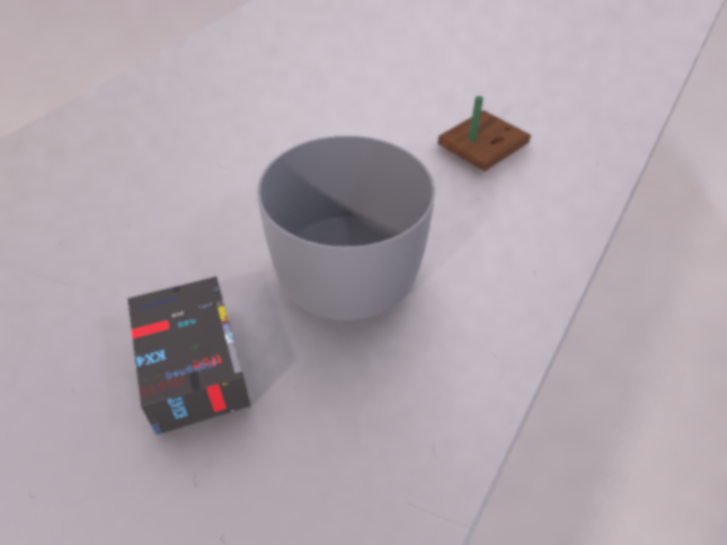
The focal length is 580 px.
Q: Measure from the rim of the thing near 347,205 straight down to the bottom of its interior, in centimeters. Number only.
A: 7.1
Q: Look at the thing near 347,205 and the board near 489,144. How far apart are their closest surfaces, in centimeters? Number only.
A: 11.0
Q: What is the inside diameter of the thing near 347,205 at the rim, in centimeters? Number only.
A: 11.0
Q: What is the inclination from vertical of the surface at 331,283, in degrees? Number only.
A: 3
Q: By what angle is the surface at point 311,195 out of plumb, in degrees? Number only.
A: 5
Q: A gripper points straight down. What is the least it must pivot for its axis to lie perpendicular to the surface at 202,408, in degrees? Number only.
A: 90
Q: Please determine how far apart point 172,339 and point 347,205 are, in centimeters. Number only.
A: 17.6
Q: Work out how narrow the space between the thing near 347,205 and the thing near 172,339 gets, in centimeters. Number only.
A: 3.8
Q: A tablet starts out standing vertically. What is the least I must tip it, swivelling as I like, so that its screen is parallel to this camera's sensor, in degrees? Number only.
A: 47
